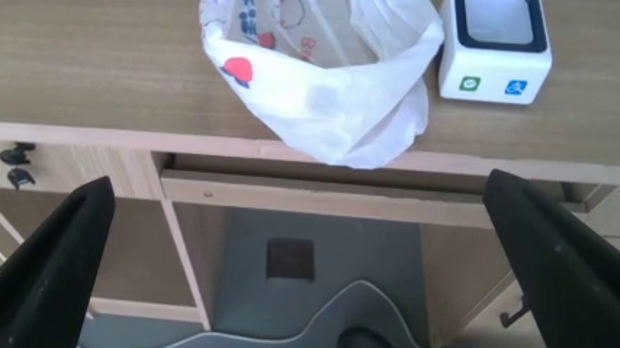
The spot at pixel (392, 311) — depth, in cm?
111.1 centimeters.
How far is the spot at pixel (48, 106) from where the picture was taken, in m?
0.474 meters.
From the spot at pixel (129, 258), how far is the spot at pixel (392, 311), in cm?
60.8 centimeters.
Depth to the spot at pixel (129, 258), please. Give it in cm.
99.4 centimeters.
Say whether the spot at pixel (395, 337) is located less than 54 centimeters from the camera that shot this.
No.
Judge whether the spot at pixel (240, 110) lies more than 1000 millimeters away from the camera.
No.
